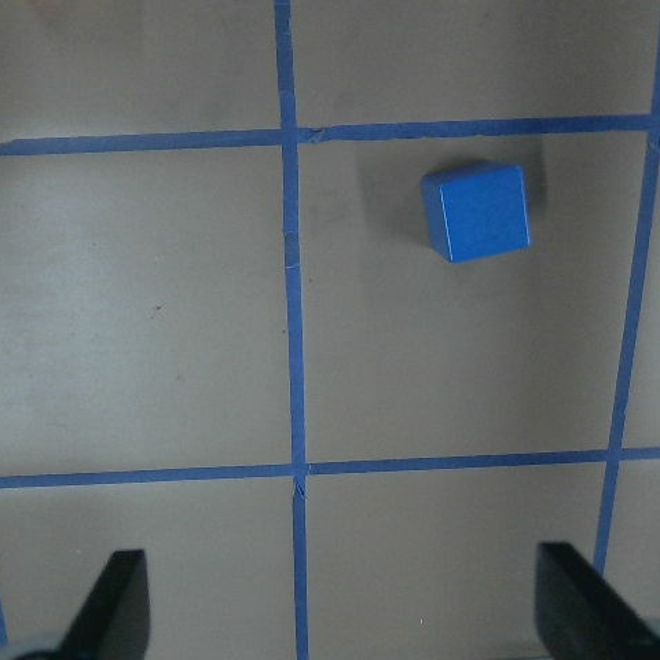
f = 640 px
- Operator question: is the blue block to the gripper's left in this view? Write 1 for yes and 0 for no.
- 0
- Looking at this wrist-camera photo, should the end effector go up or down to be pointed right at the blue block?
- Up.
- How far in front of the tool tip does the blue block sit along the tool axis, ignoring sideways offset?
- 22.7 cm.
